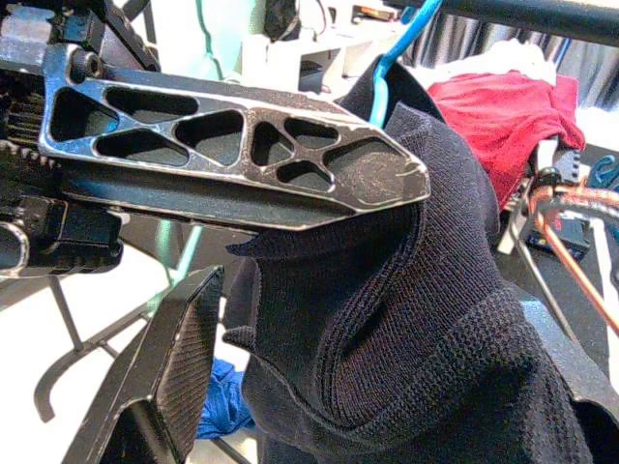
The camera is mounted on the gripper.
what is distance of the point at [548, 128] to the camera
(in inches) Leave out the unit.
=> 36.9
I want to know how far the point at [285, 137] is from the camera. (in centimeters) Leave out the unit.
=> 7.9
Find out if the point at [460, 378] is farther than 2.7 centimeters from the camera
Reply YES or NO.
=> YES
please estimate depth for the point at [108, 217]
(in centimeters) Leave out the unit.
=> 9.7
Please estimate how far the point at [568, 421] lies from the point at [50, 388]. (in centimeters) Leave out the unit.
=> 100.6
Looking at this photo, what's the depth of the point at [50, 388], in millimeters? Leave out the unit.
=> 821
